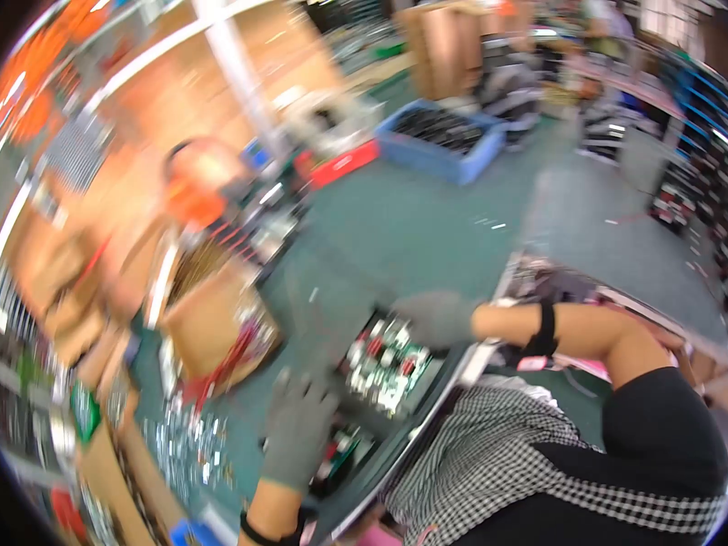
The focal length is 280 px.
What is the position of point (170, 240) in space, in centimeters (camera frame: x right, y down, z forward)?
(-48.6, -7.5, 57.7)

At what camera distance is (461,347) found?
41.3cm

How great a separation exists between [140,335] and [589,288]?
1140 mm

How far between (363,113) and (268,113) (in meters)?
0.28

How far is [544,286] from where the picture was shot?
0.75m

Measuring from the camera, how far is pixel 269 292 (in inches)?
22.42

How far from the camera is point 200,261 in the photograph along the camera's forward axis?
63.0 cm

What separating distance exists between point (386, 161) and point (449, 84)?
34.8 centimetres

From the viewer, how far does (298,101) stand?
697 mm

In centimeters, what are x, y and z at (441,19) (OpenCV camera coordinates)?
(20.3, -72.0, 52.6)

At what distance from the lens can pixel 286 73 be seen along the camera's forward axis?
2.454 feet

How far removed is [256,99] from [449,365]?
2.423 ft

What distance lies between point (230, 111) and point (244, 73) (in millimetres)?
257

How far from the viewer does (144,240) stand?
0.58 m

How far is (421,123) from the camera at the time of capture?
604 mm

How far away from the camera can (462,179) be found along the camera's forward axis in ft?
1.87

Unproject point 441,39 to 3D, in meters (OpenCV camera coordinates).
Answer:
(0.208, -0.666, 0.569)
